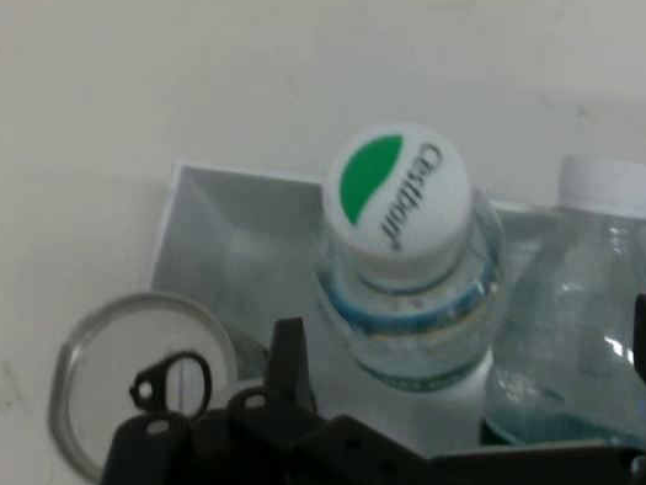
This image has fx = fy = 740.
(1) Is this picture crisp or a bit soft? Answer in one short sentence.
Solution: The picture is a bit soft and slightly blurry.
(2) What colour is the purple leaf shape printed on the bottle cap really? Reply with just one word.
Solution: Green
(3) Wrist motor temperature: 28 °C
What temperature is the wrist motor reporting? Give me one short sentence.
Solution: The wrist motor is reporting 28 °C.
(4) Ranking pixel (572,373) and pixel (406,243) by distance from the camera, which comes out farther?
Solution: pixel (572,373)
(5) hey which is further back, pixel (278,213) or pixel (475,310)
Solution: pixel (278,213)
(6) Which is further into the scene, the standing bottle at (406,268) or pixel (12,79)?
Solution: pixel (12,79)
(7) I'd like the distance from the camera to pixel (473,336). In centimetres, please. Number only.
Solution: 20.0
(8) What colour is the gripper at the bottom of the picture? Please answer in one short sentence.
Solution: The gripper is black.
